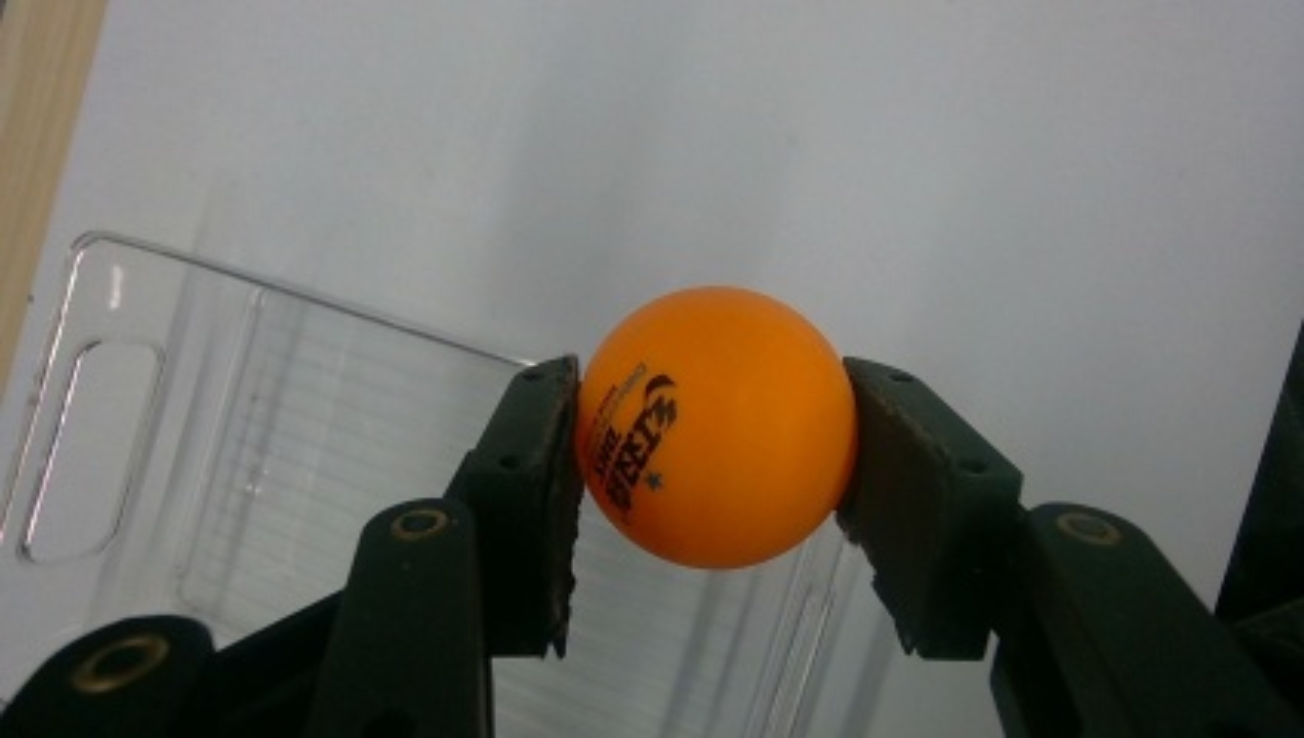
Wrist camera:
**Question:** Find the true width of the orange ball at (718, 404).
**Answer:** Around 3.5 centimetres, I'd say.

